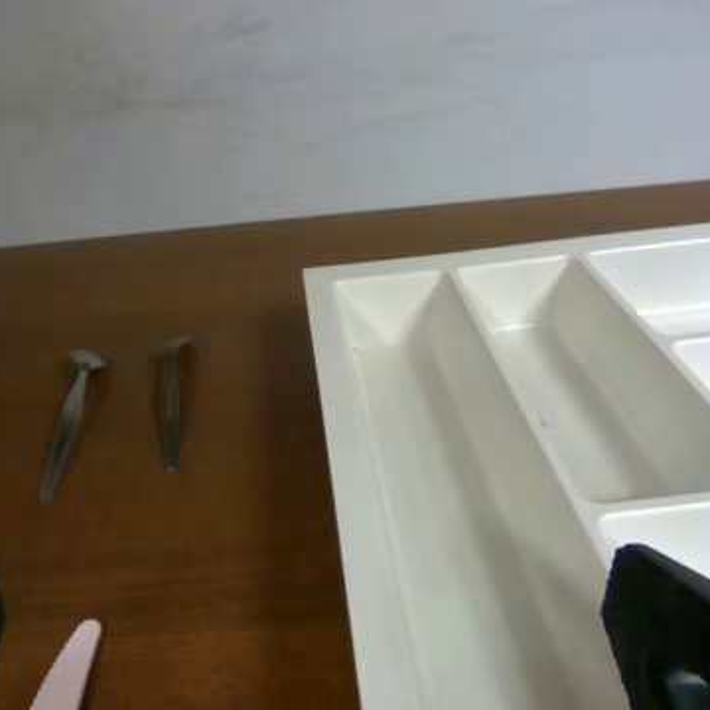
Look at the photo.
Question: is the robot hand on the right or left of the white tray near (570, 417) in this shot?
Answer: left

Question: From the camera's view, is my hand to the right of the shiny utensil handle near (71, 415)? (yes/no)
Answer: yes

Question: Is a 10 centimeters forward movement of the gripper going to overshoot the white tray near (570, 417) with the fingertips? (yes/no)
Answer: no

